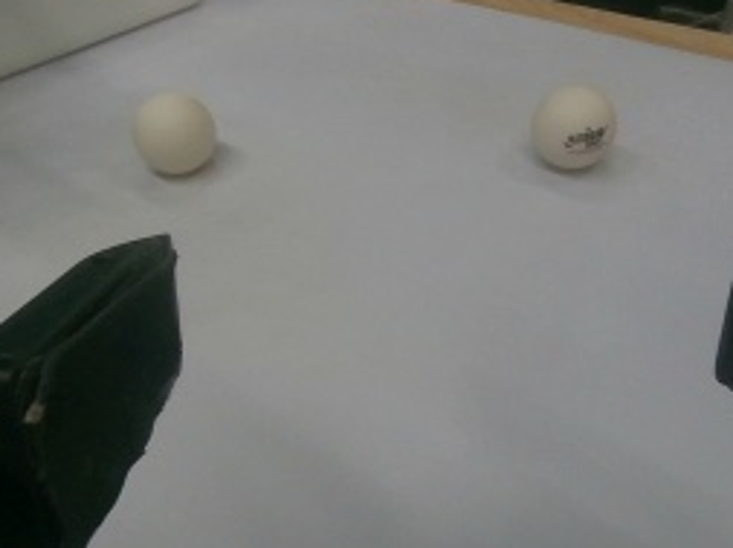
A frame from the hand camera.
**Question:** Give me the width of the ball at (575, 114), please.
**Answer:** The ball at (575, 114): about 3.9 centimeters.

